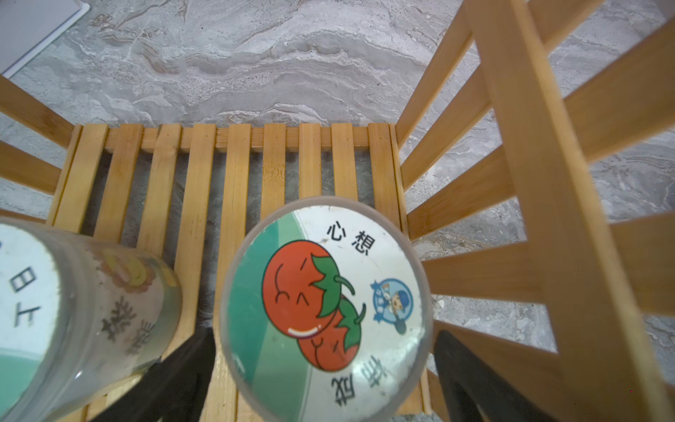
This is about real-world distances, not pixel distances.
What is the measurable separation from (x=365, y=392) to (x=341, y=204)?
0.222 feet

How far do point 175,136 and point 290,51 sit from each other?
0.154 meters

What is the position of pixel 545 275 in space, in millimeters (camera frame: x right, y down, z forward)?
(75, 21, 79)

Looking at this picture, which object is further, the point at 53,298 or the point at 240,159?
the point at 240,159

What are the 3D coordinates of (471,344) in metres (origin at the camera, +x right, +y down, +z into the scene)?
(0.074, 0.063, 0.117)

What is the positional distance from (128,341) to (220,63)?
10.02 inches

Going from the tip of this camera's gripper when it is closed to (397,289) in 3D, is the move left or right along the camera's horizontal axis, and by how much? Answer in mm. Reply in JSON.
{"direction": "right", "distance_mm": 29}

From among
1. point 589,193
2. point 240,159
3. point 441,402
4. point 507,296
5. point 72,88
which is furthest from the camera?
point 72,88

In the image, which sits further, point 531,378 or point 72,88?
point 72,88

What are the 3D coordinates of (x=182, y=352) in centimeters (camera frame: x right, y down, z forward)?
(-4.6, 4.3, 7.6)

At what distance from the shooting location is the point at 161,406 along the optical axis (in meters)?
0.063

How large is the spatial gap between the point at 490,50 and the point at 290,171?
0.531 ft

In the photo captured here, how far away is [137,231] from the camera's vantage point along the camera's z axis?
199 millimetres

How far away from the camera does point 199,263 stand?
0.583 ft

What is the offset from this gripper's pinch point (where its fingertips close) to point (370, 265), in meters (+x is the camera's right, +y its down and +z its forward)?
(0.019, -0.028, 0.003)

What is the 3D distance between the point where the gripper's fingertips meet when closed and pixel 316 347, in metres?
0.007

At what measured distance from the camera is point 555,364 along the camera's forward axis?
7.8 centimetres

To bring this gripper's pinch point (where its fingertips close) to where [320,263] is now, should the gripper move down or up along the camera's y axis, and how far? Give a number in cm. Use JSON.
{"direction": "up", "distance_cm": 2.9}

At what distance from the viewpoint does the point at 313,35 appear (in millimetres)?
277

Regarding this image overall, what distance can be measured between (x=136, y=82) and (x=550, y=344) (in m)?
0.450

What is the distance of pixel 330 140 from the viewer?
0.715 ft

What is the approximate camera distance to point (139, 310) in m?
0.126

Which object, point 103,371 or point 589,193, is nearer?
point 589,193

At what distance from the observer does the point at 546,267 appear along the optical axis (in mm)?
79

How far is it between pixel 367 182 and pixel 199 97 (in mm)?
192

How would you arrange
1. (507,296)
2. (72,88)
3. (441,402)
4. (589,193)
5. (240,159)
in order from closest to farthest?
(589,193) < (507,296) < (441,402) < (240,159) < (72,88)

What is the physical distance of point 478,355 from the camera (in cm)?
11.3
